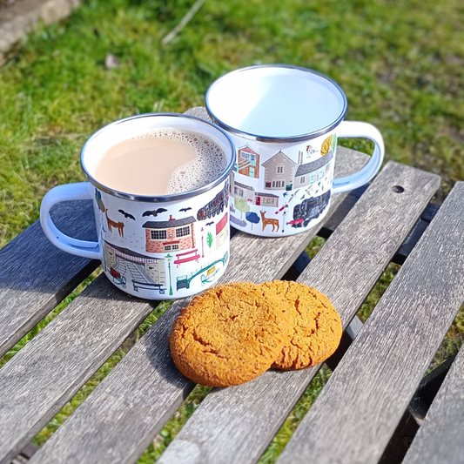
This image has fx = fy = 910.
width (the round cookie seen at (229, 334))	6.7 cm
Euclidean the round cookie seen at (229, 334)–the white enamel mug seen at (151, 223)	7.5 cm
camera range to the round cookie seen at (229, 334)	50.2 cm
